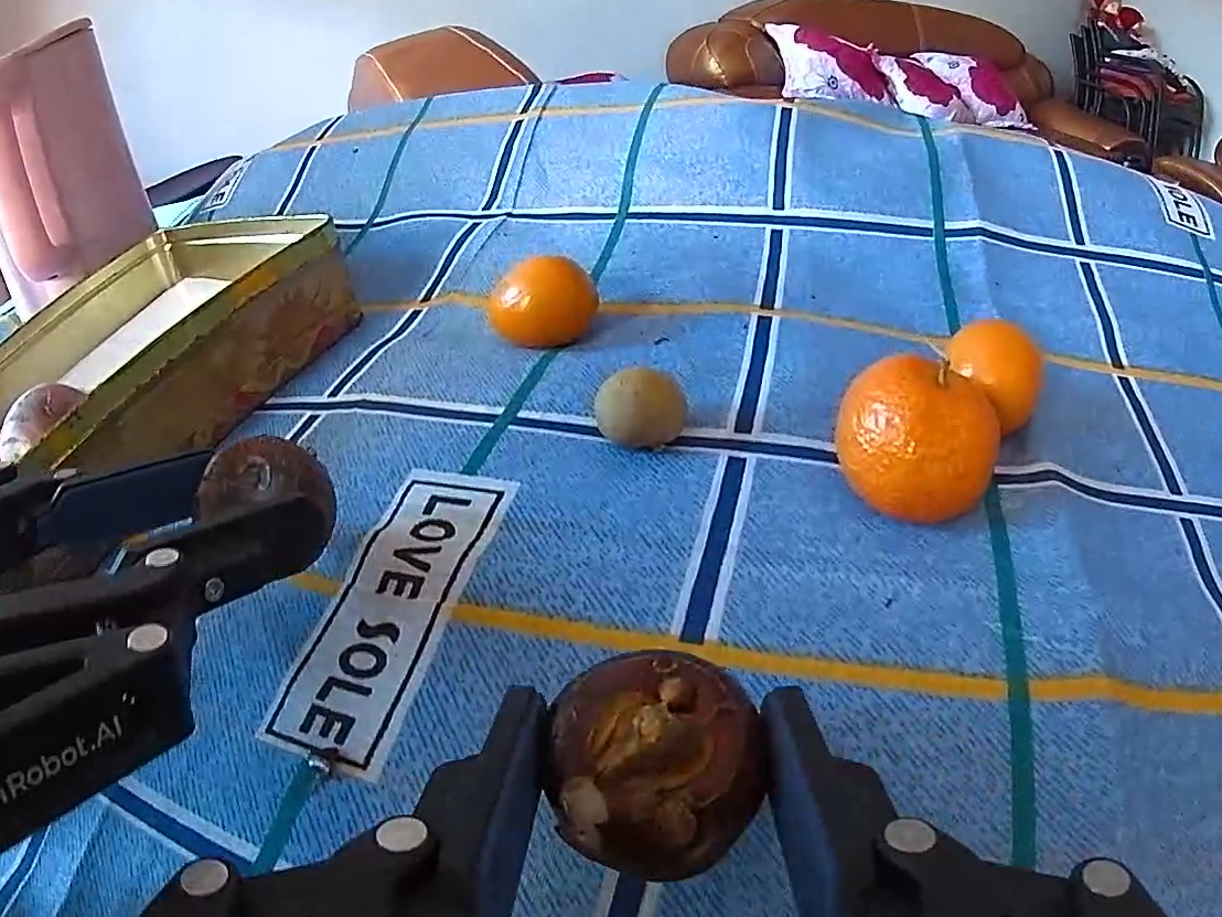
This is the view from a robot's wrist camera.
- the small tan fruit located at (638, 411) width, estimated: 28 mm.
- measured depth of the small tan fruit located at (638, 411): 195 mm.
- distance from camera to the blue checked cloth: 139 mm.
